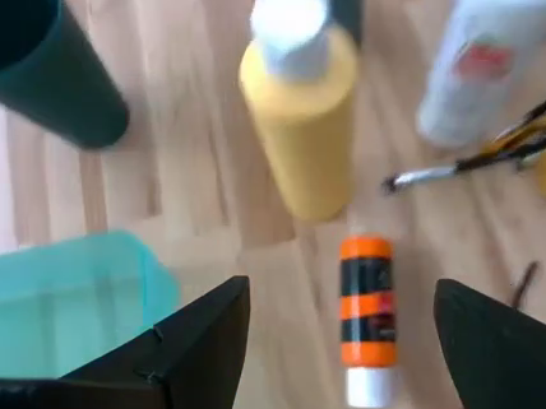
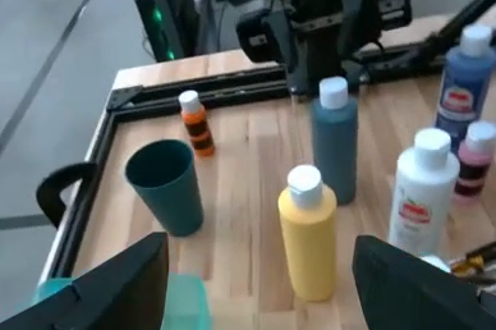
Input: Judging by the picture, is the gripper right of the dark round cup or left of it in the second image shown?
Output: right
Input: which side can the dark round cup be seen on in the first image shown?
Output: left
